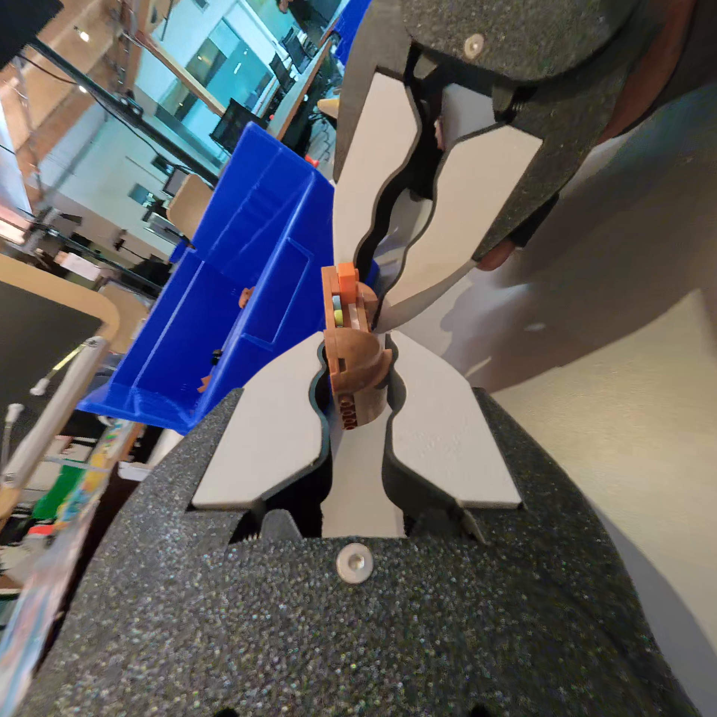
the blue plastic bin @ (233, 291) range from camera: 0.454 m
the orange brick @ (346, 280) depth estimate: 0.122 m
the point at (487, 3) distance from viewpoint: 0.090 m
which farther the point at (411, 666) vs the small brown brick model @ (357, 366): The small brown brick model @ (357, 366)
